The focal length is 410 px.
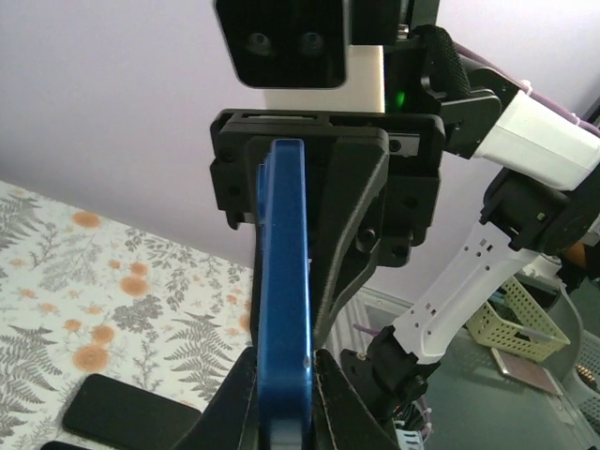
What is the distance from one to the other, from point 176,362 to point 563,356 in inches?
36.77

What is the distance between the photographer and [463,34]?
655 mm

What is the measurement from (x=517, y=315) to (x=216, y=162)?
1.090m

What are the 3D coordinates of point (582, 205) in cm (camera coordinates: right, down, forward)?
(27.7, -1.9, 41.0)

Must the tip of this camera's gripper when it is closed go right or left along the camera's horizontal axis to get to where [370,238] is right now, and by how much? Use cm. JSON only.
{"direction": "right", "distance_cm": 3.2}

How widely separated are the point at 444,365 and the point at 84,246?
699 millimetres

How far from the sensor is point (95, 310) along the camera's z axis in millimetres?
550

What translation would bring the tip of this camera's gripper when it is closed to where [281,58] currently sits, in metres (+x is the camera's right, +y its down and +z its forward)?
(-0.004, -0.093, 0.048)

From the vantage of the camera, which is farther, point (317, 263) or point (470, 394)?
point (470, 394)

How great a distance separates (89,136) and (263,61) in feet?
2.215

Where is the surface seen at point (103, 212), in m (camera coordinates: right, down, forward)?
(-0.387, -0.025, 0.776)

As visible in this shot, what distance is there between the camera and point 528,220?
43.8cm

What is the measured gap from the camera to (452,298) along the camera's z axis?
0.506 metres

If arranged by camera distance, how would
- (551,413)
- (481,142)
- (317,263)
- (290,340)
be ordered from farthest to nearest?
(551,413)
(481,142)
(317,263)
(290,340)

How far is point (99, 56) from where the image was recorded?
642mm

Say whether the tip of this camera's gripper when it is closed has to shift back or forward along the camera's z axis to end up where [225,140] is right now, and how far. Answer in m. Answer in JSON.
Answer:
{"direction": "forward", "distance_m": 0.075}

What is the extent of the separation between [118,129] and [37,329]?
369mm

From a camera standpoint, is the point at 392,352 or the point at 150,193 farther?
the point at 150,193

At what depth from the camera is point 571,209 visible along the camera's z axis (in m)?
0.413

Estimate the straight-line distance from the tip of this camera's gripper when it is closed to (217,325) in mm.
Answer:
566

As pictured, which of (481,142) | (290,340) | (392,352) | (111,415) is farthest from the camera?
(392,352)

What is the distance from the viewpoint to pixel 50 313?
51.4 cm

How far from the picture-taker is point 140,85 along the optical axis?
66.9cm

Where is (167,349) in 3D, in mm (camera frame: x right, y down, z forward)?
(-185, 172, 553)

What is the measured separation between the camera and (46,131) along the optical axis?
695 millimetres

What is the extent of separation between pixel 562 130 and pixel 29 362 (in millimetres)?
592
